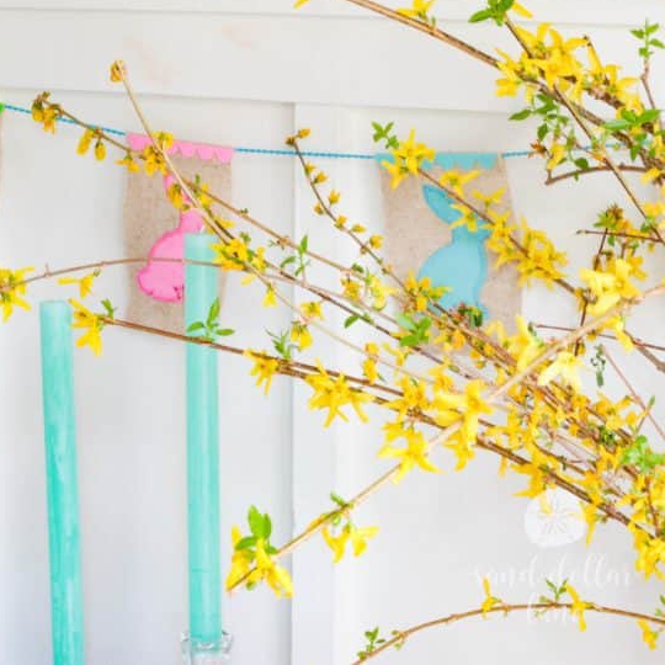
[INFO] the teal taper candle at (202, 446) end-to-end length: 0.33 m
